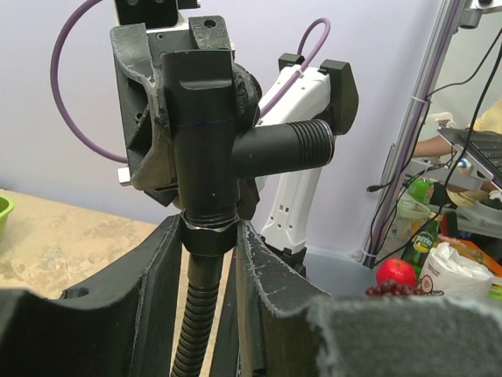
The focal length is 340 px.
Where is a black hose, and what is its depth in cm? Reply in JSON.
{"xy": [205, 269], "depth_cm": 14.2}
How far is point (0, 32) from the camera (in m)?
0.842
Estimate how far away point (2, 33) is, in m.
0.843
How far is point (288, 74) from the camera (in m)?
0.430
